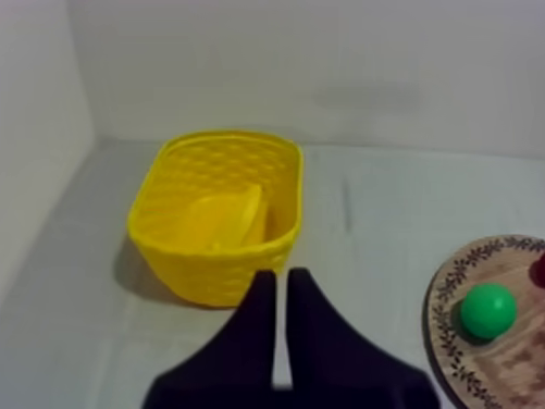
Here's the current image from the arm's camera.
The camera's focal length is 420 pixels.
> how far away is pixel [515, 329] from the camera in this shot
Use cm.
45.8 cm.
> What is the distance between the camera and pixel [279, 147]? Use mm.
577 mm.
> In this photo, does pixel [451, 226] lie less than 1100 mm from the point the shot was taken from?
Yes.
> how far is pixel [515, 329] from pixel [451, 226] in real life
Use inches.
7.7 in.
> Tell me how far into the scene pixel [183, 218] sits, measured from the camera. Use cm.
59.5 cm.
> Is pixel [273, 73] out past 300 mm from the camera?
Yes.
